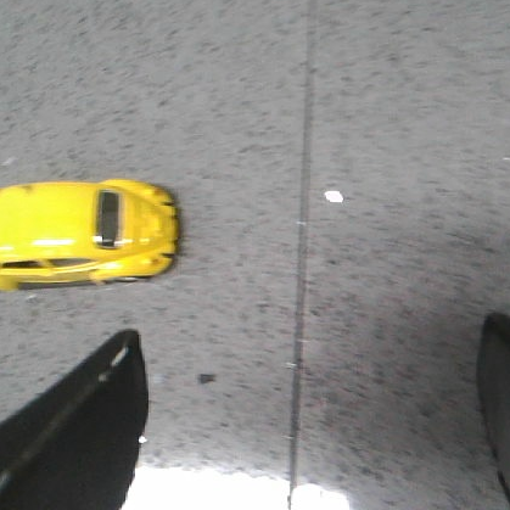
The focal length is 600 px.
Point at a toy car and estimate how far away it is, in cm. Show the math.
Position in the image: (49, 233)
Edge pixels: (53, 182), (62, 283)
Apparent span = √((62 − 53)² + (283 − 182)²) = 101 px
True span ≈ 4.5 cm
Distance = focal length × true span / apparent span = 600 × 4.5 / 101 = 26.7 cm
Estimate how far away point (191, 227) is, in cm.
29.1
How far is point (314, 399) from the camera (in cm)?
25.9
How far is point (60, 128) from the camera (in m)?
0.315
